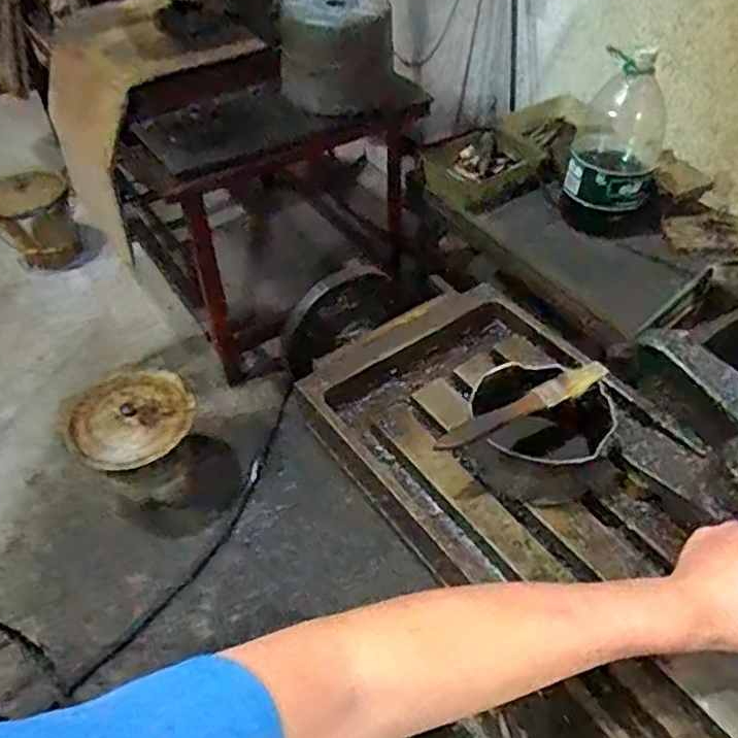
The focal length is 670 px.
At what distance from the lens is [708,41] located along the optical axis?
1542 mm

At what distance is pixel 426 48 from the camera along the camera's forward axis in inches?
81.63

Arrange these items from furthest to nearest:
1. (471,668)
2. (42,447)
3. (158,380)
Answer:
(42,447) → (158,380) → (471,668)

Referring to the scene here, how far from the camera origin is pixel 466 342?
0.686m

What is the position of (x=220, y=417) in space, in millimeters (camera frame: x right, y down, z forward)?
(-410, 134, 1855)

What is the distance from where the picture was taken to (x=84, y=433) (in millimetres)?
1350

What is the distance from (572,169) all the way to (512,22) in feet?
2.526

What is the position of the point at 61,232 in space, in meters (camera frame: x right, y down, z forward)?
(-0.971, -0.432, 2.123)

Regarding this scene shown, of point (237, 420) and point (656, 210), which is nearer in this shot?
point (656, 210)

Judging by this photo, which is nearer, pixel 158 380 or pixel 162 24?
pixel 158 380

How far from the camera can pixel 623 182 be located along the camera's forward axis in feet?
4.638

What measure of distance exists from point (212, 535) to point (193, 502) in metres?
0.090

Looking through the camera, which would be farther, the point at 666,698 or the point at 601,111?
the point at 601,111

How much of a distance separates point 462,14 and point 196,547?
167.6cm

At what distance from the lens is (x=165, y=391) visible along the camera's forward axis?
4.652ft

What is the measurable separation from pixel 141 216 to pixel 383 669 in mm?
2031

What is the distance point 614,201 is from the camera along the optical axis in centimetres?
143.7

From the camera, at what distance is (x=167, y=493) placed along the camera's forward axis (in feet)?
5.029

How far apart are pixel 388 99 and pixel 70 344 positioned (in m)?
1.234

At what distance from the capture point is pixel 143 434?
4.482 ft

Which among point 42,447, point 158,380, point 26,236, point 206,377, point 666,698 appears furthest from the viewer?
point 26,236

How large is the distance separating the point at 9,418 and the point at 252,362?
0.625 m

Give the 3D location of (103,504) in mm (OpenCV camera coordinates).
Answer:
(-608, 310, 1549)
